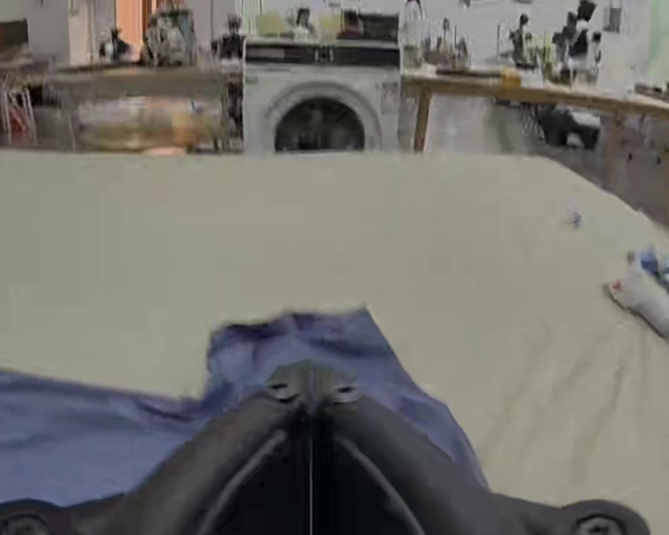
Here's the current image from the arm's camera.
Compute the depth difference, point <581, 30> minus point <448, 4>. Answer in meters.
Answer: -3.34 m
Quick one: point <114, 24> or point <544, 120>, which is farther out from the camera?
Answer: point <114, 24>
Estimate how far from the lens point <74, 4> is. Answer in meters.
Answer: 4.32 m
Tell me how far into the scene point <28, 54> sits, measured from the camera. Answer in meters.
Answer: 3.98 m
